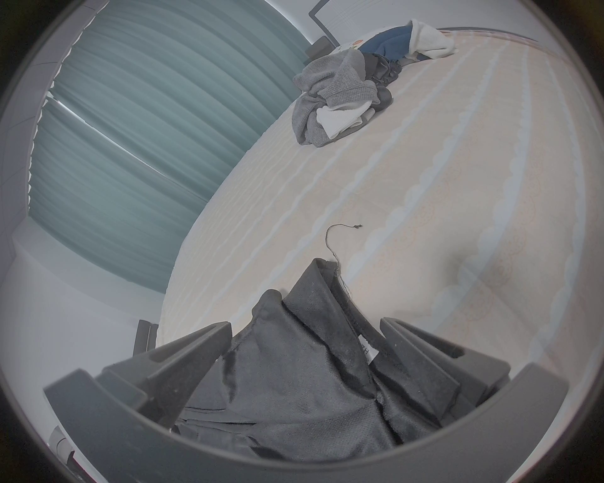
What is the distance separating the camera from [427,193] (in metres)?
0.124

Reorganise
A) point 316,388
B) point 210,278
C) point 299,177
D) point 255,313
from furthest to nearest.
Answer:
1. point 210,278
2. point 299,177
3. point 255,313
4. point 316,388

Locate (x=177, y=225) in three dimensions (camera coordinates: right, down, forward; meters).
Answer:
(-1.284, -0.165, 1.441)

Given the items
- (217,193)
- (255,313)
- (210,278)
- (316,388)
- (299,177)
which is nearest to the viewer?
(316,388)

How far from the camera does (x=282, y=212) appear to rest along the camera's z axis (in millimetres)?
274

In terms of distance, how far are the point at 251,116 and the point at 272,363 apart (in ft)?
5.130

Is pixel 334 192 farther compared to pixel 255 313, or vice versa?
pixel 334 192

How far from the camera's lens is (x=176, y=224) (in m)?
1.424

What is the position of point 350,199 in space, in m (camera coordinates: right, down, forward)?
(0.057, -0.049, 0.184)

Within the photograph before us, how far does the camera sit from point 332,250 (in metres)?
0.170

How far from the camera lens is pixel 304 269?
184 millimetres

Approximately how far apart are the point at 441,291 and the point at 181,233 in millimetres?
1975

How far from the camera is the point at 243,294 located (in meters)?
0.243

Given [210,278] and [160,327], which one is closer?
[210,278]

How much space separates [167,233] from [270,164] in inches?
65.78

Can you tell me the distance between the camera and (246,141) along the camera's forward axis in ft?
4.038

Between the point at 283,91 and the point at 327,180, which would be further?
the point at 283,91

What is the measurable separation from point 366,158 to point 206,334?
0.806 ft

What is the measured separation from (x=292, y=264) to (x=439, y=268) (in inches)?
6.06

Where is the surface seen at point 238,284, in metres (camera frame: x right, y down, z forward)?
(-0.108, 0.073, 0.265)

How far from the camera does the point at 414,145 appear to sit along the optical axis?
0.152m

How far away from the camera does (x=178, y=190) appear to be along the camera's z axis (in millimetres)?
1253

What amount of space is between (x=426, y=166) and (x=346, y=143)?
5.92 inches
